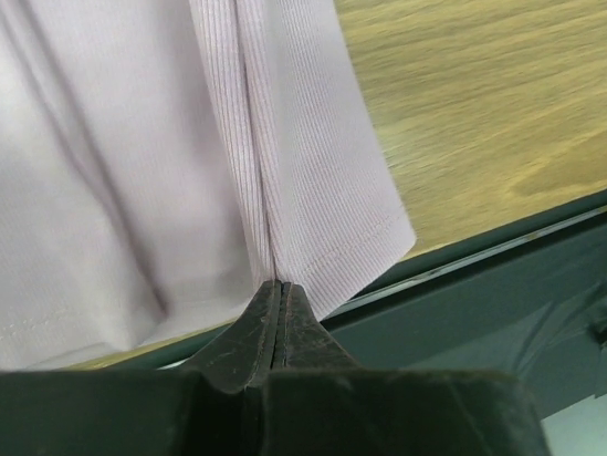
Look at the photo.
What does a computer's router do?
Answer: Directs data between networks
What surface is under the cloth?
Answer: The cloth is lying on a wooden surface with visible grain.
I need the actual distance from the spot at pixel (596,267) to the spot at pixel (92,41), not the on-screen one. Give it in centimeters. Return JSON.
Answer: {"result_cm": 27.1}
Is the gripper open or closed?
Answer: The gripper looks closed, with its dark fingertips together at the cloth.
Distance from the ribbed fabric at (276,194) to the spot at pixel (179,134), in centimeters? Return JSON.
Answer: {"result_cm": 4.3}
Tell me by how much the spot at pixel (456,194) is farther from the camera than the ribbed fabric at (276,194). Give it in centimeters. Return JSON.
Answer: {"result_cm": 5.5}
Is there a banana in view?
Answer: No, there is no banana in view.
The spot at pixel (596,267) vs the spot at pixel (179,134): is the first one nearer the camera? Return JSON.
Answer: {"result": false}
